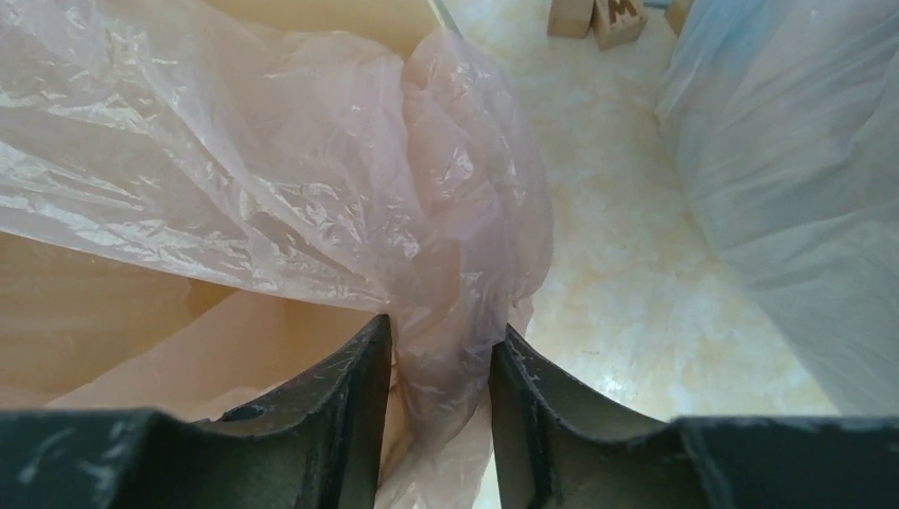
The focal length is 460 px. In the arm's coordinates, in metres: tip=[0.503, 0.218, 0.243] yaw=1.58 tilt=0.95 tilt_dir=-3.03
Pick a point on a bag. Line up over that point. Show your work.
Bag: pixel (456, 266)
Spot straight below the gripper: (437, 320)
Error right in the picture ≈ 0.008 m
Error up in the picture ≈ 0.017 m
Picture right, in the arm's axes = (cos(yaw), sin(yaw)) = (cos(1.58), sin(1.58)) = (-0.009, 1.000)
Picture up, in the arm's axes = (-sin(yaw), cos(yaw)) = (-1.000, -0.009)
Move = error right · picture right + error up · picture up = 0.008 · (-0.009, 1.000) + 0.017 · (-1.000, -0.009) = (-0.017, 0.008) m
New position = tip + move = (0.503, 0.218) + (-0.017, 0.008) = (0.486, 0.226) m
Distance to move = √((-0.017)² + 0.008²) = 0.019 m
Already lined up (within 0.02 m)? 0.019 < 0.02, so yes
